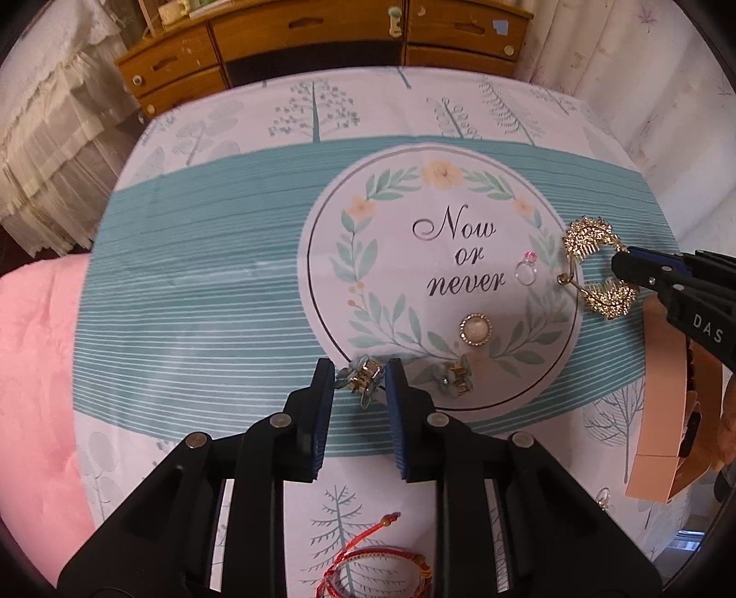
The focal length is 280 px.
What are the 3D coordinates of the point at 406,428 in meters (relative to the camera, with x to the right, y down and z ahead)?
(0.013, 0.040, 0.074)

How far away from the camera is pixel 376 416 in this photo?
14.0cm

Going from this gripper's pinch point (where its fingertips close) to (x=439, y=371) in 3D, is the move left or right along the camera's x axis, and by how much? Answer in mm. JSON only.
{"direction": "right", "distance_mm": 43}

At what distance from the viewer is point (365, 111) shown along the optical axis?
228 mm

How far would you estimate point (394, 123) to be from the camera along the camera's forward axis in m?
0.220

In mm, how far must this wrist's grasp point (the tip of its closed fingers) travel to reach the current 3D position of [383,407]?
33

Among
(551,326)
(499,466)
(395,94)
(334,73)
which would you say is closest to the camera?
(499,466)

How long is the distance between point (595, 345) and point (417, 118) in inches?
9.46

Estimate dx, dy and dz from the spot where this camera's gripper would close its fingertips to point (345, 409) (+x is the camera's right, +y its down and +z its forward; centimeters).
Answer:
(-0.8, 3.0, 1.1)

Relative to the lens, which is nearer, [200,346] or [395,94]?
[200,346]

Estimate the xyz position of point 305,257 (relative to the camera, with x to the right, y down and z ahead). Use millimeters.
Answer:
(-34, -19, 174)

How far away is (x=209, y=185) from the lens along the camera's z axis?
20.2cm

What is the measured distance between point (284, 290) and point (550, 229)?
198 millimetres

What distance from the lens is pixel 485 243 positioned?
0.174 meters

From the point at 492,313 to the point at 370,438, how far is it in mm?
101

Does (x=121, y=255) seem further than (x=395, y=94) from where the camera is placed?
No

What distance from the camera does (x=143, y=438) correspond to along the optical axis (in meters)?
0.131

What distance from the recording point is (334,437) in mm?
136

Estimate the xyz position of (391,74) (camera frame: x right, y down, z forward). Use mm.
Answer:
(36, -249, 258)

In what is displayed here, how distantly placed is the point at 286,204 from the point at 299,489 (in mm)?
184

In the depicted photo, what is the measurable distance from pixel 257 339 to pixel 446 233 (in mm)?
135

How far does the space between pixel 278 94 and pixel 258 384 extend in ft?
0.949

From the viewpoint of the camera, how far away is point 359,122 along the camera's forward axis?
0.221 meters

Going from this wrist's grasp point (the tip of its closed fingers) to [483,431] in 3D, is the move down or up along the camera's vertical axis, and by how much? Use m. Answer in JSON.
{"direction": "down", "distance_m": 0.046}

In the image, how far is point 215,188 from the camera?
0.656 feet

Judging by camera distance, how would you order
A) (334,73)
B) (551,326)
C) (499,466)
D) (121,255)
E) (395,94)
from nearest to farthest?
(499,466) < (551,326) < (121,255) < (395,94) < (334,73)

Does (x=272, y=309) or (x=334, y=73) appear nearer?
(x=272, y=309)
